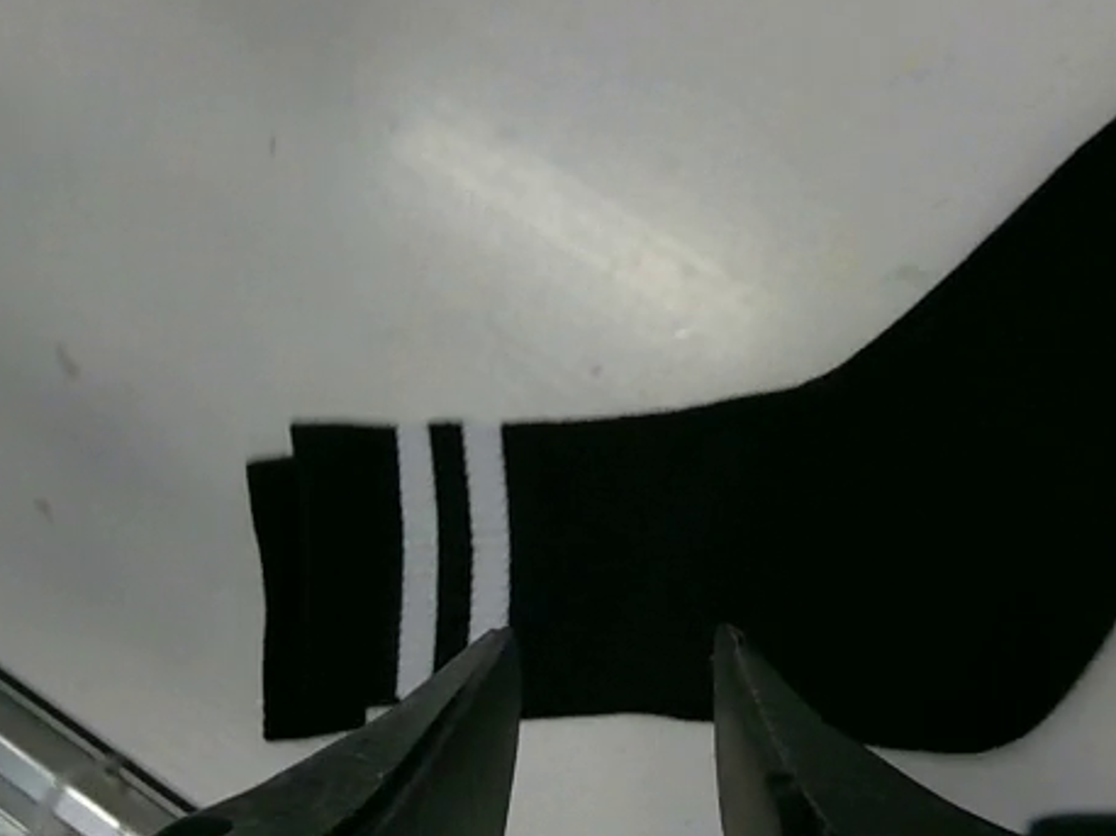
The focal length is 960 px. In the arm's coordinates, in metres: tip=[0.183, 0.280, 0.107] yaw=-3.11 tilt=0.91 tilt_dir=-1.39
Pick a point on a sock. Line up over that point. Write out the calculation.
Sock: pixel (927, 525)
Spot straight below the gripper: (700, 621)
Error right in the picture ≈ 0.054 m
Error up in the picture ≈ 0.023 m
Picture right, in the arm's axes = (cos(yaw), sin(yaw)) = (cos(-3.11), sin(-3.11)) = (-1.000, -0.032)
Picture up, in the arm's axes = (-sin(yaw), cos(yaw)) = (0.032, -1.000)
Move = error right · picture right + error up · picture up = 0.054 · (-1.000, -0.032) + 0.023 · (0.032, -1.000) = (-0.053, -0.025) m
Goal = tip + move = (0.183, 0.280) + (-0.053, -0.025) = (0.130, 0.255) m
Distance to move = √((-0.053)² + (-0.025)²) = 0.059 m
Lined up before the move (within 0.02 m)? 0.059 ≥ 0.02, so no
